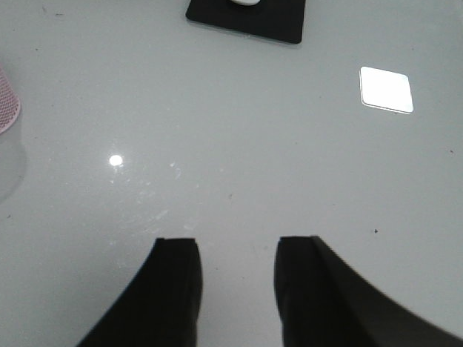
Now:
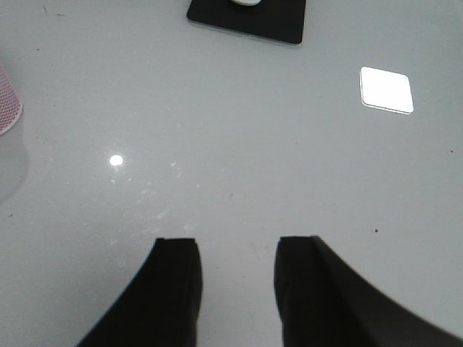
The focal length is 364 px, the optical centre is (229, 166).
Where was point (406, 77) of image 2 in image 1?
[406, 77]
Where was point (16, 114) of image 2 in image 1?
[14, 114]
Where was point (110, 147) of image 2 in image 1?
[109, 148]
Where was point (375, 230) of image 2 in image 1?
[375, 231]
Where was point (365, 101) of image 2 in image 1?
[365, 101]
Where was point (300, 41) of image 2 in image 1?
[300, 41]
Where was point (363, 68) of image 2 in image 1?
[363, 68]
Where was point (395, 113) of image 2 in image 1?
[395, 113]
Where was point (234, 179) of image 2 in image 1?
[233, 179]
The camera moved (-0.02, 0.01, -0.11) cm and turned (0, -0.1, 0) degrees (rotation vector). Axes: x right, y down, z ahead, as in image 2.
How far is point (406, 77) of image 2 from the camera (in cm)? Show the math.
Same point in image 1: (406, 77)
Lens distortion: small
Corrected for the turn = (406, 77) rotated by (0, 0.1, 0) degrees = (407, 77)
Shift in x = 407 - 406 = 1 px, too small to triangulate
Estimated depth ≈ 50.2 cm
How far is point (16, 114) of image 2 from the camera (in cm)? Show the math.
Same point in image 1: (14, 114)
Lens distortion: small
Corrected for the turn = (14, 114) rotated by (0, 0.1, 0) degrees = (15, 114)
Shift in x = 15 - 16 = -1 px, too small to triangulate
Estimated depth ≈ 37.7 cm
